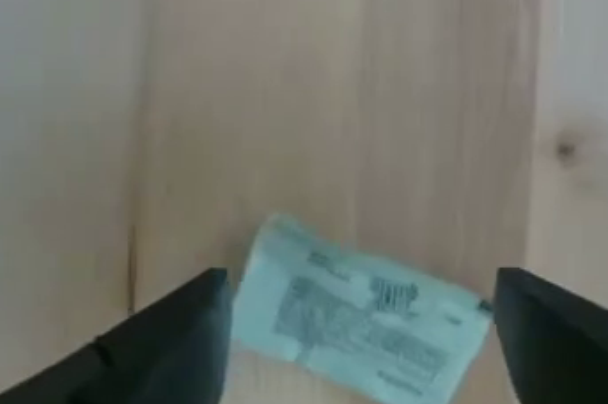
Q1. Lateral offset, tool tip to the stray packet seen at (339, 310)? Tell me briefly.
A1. 0.007 m left.

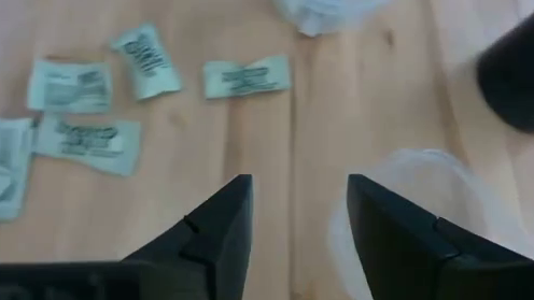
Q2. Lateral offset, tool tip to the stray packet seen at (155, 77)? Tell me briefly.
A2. 0.088 m left.

